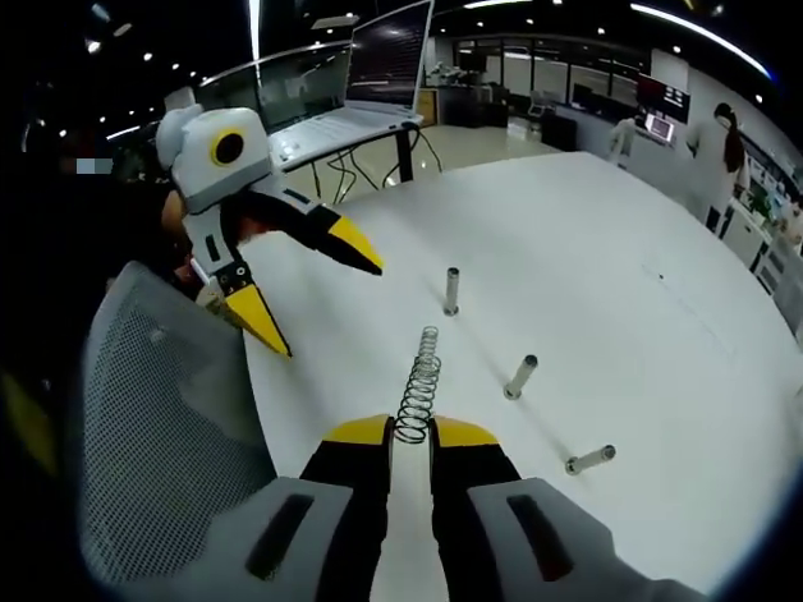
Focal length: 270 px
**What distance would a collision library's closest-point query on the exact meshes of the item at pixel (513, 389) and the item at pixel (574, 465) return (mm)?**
about 77 mm

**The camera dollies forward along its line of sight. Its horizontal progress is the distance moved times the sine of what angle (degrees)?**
about 43°

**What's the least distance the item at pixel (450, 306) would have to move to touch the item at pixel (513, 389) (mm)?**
about 98 mm

